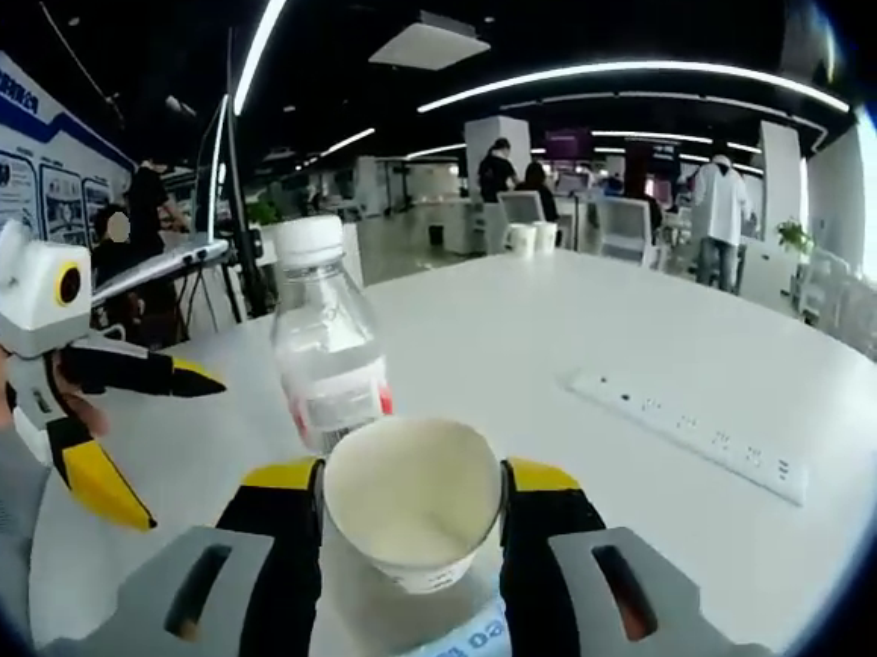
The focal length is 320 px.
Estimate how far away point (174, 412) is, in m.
0.280
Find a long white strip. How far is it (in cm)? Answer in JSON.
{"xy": [447, 100], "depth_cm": 408.7}
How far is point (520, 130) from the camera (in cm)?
448.9
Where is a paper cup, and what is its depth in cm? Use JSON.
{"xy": [414, 486], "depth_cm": 10.1}
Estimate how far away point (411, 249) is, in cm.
481.2
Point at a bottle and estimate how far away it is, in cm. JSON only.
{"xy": [329, 358], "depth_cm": 13.6}
